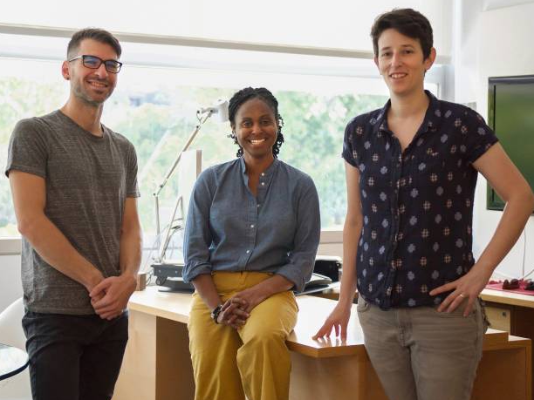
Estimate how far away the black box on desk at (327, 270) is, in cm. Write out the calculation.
Endpoints: (313, 268), (341, 268)
Real span ≈ 12.6 cm
Span in the image = 341 - 313 = 28 px
Focal length ≈ 870 px
Depth = focal length * real span / span in the image = 870 * 12.6 / 28 = 391.5 cm
